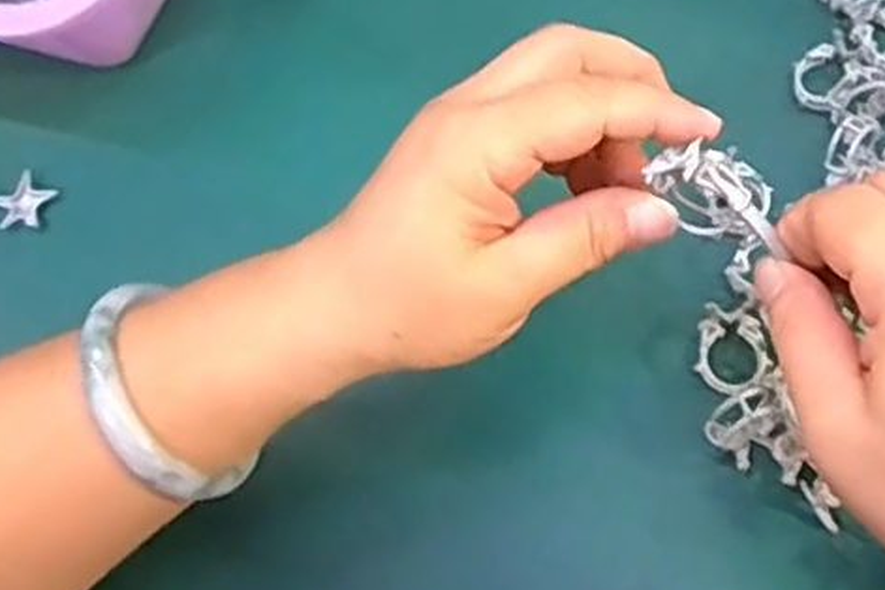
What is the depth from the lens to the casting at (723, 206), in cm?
30.4
